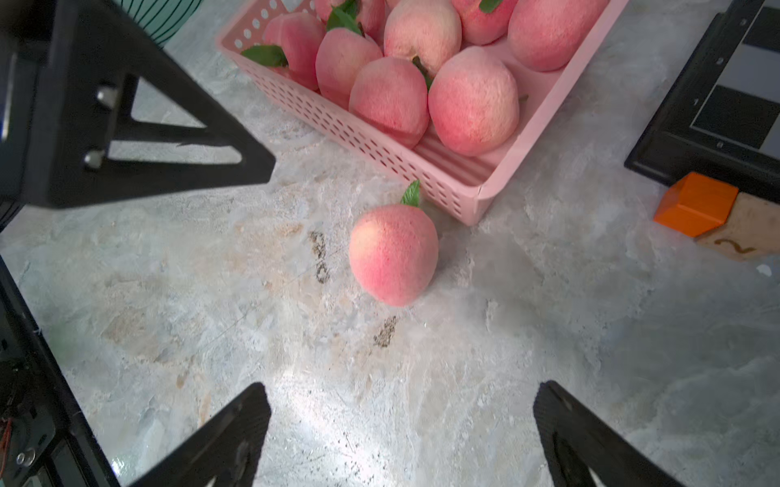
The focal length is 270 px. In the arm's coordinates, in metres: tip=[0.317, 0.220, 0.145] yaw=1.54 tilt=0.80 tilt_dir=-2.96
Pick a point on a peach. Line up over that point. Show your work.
Peach: pixel (472, 97)
Spot straight below the gripper: (433, 361)
Gap right in the image ~ 0.043 m
Gap up in the image ~ 0.185 m
Image right, in the arm's axes = (cos(yaw), sin(yaw)) = (cos(1.54), sin(1.54)) = (0.031, 1.000)
Image up, in the arm's axes = (-sin(yaw), cos(yaw)) = (-1.000, 0.031)
Move = gap right * image right + gap up * image up = 0.043 * (0.031, 1.000) + 0.185 * (-1.000, 0.031) = (-0.184, 0.049) m
Target = tip + move = (0.317, 0.220) + (-0.184, 0.049) = (0.133, 0.269) m
Length of the move = sqrt((-0.184)**2 + 0.049**2) = 0.190 m
Lined up already (within 0.02 m)? 0.190 >= 0.02, so no
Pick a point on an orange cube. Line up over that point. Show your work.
Orange cube: pixel (694, 208)
Spot straight below the gripper: (433, 361)
Gap right in the image ~ 0.191 m
Gap up in the image ~ 0.100 m
Image right, in the arm's axes = (cos(yaw), sin(yaw)) = (cos(1.54), sin(1.54)) = (0.031, 1.000)
Image up, in the arm's axes = (-sin(yaw), cos(yaw)) = (-1.000, 0.031)
Move = gap right * image right + gap up * image up = 0.191 * (0.031, 1.000) + 0.100 * (-1.000, 0.031) = (-0.094, 0.194) m
Target = tip + move = (0.317, 0.220) + (-0.094, 0.194) = (0.223, 0.414) m
Length of the move = sqrt((-0.094)**2 + 0.194**2) = 0.216 m
Lined up already (within 0.02 m)? 0.216 >= 0.02, so no
